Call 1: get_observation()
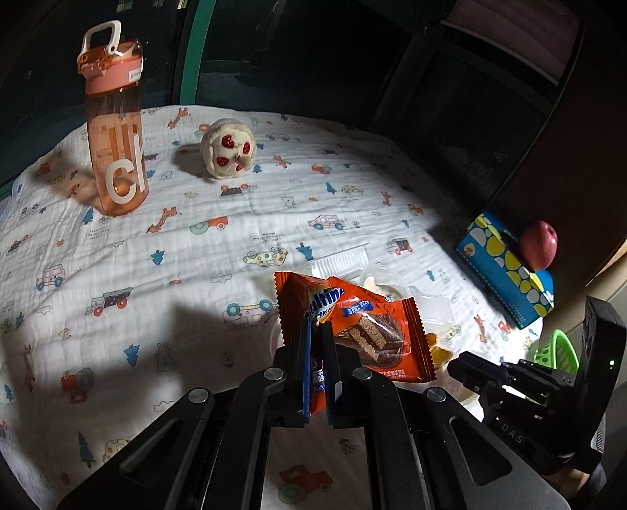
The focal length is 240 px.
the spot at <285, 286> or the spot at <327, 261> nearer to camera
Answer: the spot at <285, 286>
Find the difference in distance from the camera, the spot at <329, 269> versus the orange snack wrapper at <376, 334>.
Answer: approx. 82 mm
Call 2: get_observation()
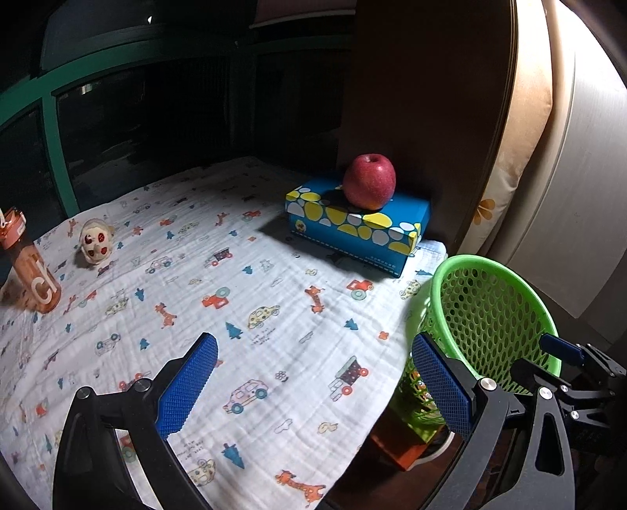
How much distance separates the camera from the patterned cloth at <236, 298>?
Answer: approx. 334 mm
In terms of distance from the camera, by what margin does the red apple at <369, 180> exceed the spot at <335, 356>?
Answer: approx. 49 mm
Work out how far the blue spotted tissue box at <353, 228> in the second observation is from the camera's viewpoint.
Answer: approx. 359 mm
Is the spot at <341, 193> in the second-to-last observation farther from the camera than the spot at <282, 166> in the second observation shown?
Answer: no
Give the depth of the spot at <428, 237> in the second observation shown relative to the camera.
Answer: approx. 456 mm
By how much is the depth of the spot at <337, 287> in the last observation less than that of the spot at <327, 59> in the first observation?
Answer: 74 mm
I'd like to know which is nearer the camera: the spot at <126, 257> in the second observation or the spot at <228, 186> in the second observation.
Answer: the spot at <126, 257> in the second observation
